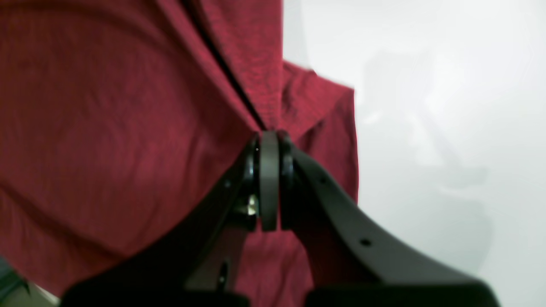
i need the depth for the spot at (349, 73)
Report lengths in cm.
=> approx. 18.4 cm
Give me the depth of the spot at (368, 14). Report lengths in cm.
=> approx. 17.9 cm
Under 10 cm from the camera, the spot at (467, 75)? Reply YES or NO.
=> NO
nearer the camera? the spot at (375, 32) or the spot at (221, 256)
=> the spot at (221, 256)
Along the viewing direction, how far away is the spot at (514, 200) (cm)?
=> approx. 17.6 cm
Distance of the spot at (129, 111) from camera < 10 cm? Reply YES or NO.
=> NO
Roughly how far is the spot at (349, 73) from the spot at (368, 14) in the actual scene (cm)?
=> approx. 4.7 cm
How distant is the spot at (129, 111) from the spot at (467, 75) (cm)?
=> approx. 27.2 cm
